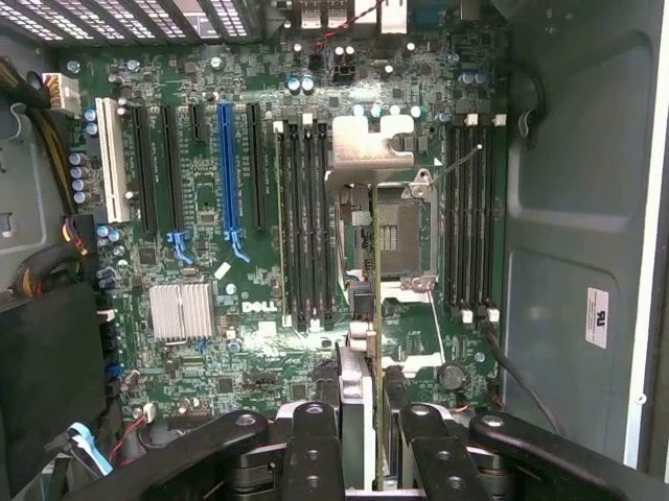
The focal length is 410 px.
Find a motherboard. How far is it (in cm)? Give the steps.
Position in the image: (237, 256)
Endpoints: (98, 237), (503, 208)
Span in the image = sqrt((503 - 98)**2 + (237 - 208)**2) = 406 px
Actual span ~ 30.4 cm
Depth = focal length * actual span / span in the image = 410 * 30.4 / 406 = 30.7 cm
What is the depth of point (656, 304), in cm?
17.3
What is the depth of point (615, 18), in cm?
19.6
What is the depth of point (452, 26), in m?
0.292
